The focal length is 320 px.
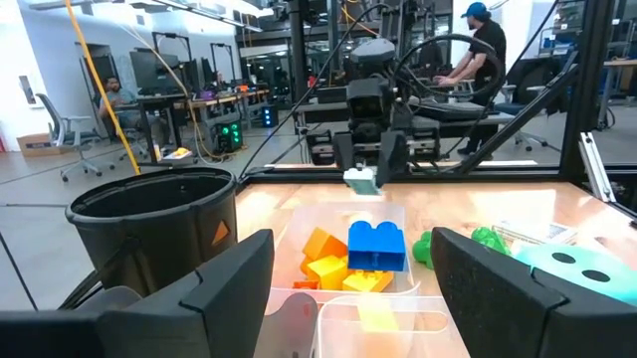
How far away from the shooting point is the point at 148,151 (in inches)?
148.21

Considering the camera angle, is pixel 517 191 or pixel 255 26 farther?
pixel 255 26

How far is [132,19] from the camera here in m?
4.546

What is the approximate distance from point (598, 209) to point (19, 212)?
4292mm

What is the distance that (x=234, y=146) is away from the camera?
4.522 m

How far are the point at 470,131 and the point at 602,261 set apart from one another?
869mm

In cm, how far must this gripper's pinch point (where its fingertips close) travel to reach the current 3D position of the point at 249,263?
4.1

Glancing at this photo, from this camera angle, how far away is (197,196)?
1.490 ft

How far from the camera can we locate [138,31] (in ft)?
15.144

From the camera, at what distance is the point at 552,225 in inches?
18.62

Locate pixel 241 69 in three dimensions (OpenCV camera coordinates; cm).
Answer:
(-124.9, -177.3, 502.5)

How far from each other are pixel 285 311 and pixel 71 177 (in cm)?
488.8

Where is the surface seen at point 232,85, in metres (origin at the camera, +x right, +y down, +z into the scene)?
(-1.369, -1.503, 4.957)

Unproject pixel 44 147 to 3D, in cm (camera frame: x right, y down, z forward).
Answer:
(-394.0, -49.5, 453.5)

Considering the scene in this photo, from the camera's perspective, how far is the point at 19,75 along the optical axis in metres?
4.277

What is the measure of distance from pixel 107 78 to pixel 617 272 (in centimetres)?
524.1

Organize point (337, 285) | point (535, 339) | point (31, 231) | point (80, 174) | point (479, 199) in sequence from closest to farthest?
point (535, 339), point (337, 285), point (479, 199), point (31, 231), point (80, 174)

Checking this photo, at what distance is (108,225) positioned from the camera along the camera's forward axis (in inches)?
11.57

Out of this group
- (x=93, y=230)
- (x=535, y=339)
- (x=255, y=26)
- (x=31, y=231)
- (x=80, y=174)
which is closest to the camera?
(x=535, y=339)

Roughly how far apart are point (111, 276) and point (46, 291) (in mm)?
2138

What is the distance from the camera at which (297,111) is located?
4.037ft

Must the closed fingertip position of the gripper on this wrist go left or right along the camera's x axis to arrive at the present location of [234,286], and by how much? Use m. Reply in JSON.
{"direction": "left", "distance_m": 0.029}

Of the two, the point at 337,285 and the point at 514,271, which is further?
the point at 337,285

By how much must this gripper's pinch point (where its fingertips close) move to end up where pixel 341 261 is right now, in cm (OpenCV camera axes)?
(1.5, 7.6, 28.0)

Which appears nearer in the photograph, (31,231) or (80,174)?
(31,231)

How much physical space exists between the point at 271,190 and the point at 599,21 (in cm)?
73.2

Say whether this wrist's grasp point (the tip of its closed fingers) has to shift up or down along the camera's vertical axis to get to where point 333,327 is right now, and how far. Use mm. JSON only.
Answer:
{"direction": "down", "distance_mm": 96}
